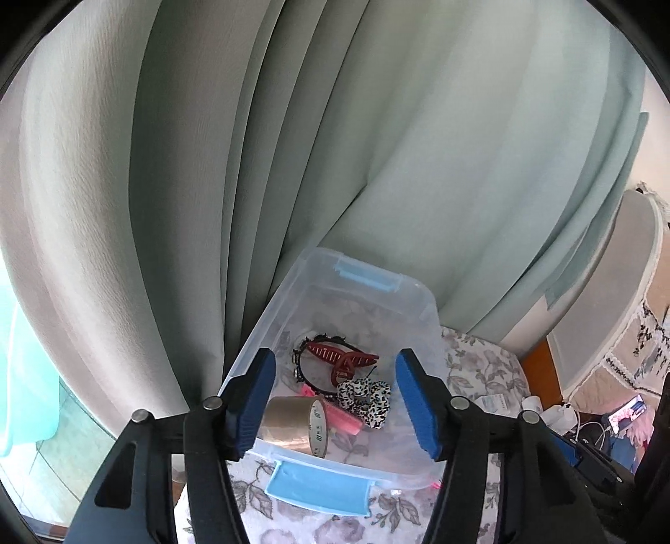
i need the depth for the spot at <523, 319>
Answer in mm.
It's roughly 525 mm from the lens.
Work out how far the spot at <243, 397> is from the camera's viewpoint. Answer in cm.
7.9 cm or so.
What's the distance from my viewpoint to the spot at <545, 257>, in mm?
The depth is 375 mm.
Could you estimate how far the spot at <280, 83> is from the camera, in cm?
Estimated at 21.4 cm.
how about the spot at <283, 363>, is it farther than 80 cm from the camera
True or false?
false
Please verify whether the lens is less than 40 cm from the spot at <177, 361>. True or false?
true
